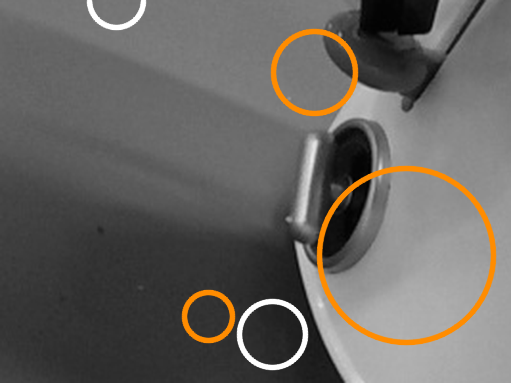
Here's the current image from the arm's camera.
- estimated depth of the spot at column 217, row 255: 21.6 centimetres
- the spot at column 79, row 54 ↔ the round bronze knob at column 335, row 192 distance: 11.3 centimetres
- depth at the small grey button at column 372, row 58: 15.9 centimetres
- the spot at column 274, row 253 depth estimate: 23.1 centimetres
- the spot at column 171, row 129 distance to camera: 25.2 centimetres
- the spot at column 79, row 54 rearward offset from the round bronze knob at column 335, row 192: 6.8 centimetres
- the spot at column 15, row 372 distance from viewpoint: 15.6 centimetres
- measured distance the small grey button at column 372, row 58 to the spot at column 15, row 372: 9.9 centimetres
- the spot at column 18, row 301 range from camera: 17.0 centimetres
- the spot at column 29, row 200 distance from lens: 19.5 centimetres
